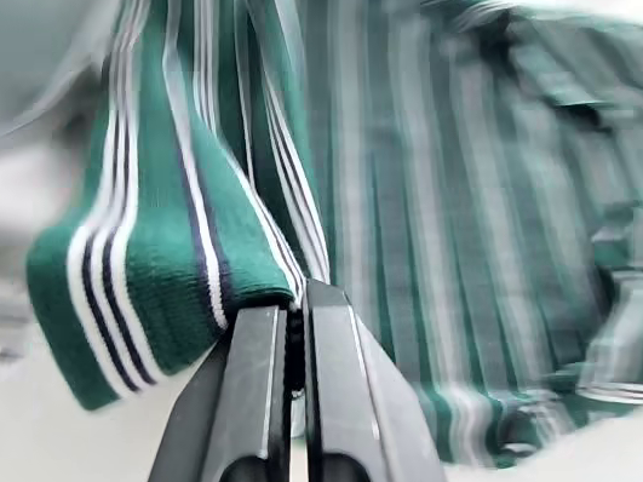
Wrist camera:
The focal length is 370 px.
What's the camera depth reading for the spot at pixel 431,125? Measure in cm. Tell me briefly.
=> 24 centimetres or so.
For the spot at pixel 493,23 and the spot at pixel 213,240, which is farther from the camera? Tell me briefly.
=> The spot at pixel 493,23 lies farther out.
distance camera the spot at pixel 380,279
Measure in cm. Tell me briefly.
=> The camera is 19 centimetres from the spot at pixel 380,279.
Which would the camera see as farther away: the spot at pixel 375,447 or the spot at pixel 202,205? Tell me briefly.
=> The spot at pixel 202,205.
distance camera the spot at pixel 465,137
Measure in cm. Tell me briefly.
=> Around 25 centimetres.
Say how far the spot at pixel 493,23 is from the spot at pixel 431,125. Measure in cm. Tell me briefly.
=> Straight line: 10 centimetres.
